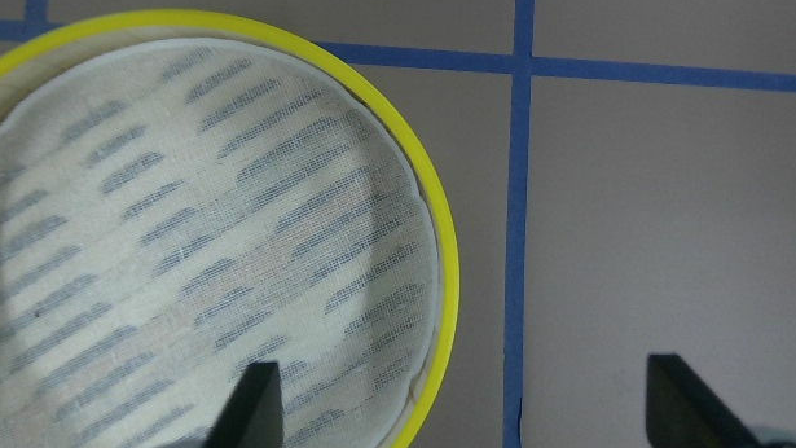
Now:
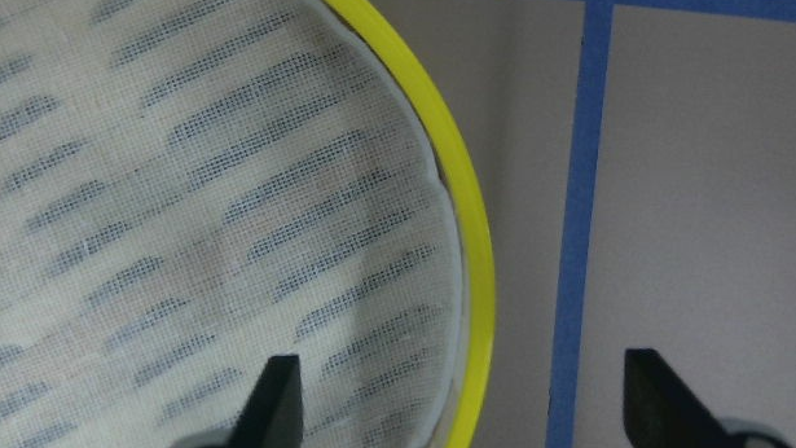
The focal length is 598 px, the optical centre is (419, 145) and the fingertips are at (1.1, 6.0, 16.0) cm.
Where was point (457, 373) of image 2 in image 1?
[437, 322]
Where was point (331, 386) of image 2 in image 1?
[352, 343]
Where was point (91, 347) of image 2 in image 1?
[185, 323]
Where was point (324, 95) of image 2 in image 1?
[341, 144]
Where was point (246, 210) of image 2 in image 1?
[291, 223]
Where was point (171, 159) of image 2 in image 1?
[240, 191]
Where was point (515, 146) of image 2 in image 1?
[470, 175]
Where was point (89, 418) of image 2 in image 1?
[183, 375]
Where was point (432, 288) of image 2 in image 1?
[418, 270]
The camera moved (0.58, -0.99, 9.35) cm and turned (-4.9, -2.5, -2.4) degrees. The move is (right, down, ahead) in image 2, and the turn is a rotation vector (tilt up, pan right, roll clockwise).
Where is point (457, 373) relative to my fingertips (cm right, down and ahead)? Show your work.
Match in image 1: (437, 322)
Lens distortion: small
With the camera's turn undone = (437, 322) rotated by (4.9, 2.5, 2.4) degrees = (456, 269)
Shift in y = 269 - 373 = -104 px
Pixels from centre = 269 - 145 = 124 px
Depth = (focal length * move down - pixels from centre * move ahead) / shift = (598 * (-0.99) - 124 * 9.35) / (-104) = (-592.02 - 1159.4) / (-104) = -1751.42 / (-104) = 16.8 cm
Right of the camera = (x - centre x) * depth / focal length = (457 - 419) * 16.8 / 598 = 1.1 cm
Down from the camera = (y - centre y) * depth / focal length = (373 - 145) * 16.8 / 598 = 6.4 cm
From the fingertips = (right, down, depth) - fingertips = (1.1, 6.4, 16.8) - (1.1, 6.0, 16.0) = (0.0, 0.4, 0.8) cm
Would closing now pinch that exact spot? maybe
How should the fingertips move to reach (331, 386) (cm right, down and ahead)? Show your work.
Match in image 1: (352, 343)
Lens distortion: small
With the camera's turn undone = (352, 343) rotated by (4.9, 2.5, 2.4) degrees = (373, 285)
Shift in y = 285 - 386 = -101 px
Pixels from centre = 285 - 145 = 140 px
Depth = (focal length * move down - pixels from centre * move ahead) / shift = (598 * (-0.99) - 140 * 9.35) / (-101) = (-592.02 - 1309) / (-101) = -1901.02 / (-101) = 18.8 cm
Right of the camera = (x - centre x) * depth / focal length = (331 - 419) * 18.8 / 598 = -2.8 cm
Down from the camera = (y - centre y) * depth / focal length = (386 - 145) * 18.8 / 598 = 7.6 cm
From the fingertips = (right, down, depth) - fingertips = (-2.8, 7.6, 18.8) - (1.1, 6.0, 16.0) = (-3.9, 1.6, 2.8) cm
Would closing now pinch that exact spot? no
